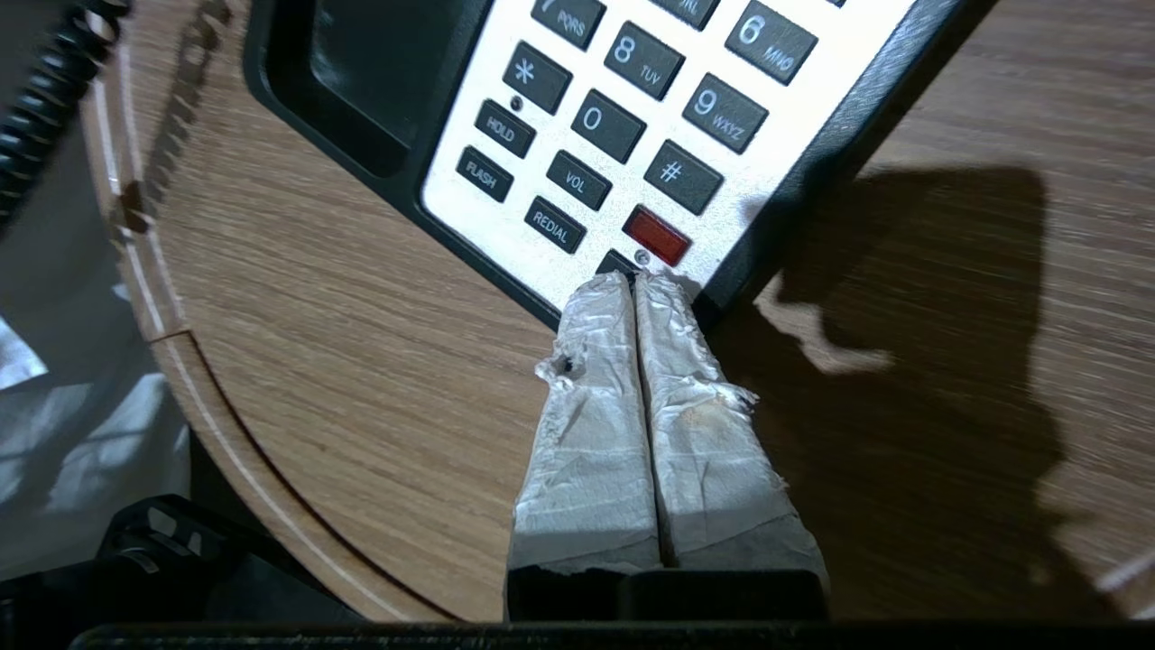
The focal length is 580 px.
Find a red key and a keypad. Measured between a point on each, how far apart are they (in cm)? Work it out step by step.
Red key: pixel (658, 234), depth ≈ 12.1 cm
Keypad: pixel (632, 100), depth ≈ 11.4 cm
Difference across the image ≈ 2.6 cm
Depth difference = 12.1 - 11.4 = 0.7 cm
Straight-line distance = sqrt(difference across the image^2 + depth difference^2) = sqrt(2.6^2 + 0.7^2) = 2.7 cm
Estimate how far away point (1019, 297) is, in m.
0.131
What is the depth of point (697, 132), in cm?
11.1
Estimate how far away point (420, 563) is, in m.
0.211
